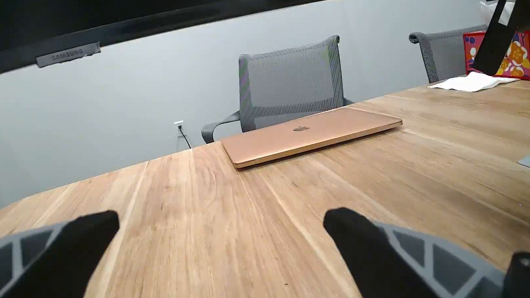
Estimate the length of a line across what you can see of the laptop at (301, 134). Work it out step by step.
Real size ≈ 30.5 cm
Edge pixels: (227, 154), (380, 114)
Size in the image = √((380 - 227)² + (154 - 114)²) = 158 px
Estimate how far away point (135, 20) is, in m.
0.240
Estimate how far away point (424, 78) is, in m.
2.727
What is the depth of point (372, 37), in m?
2.588
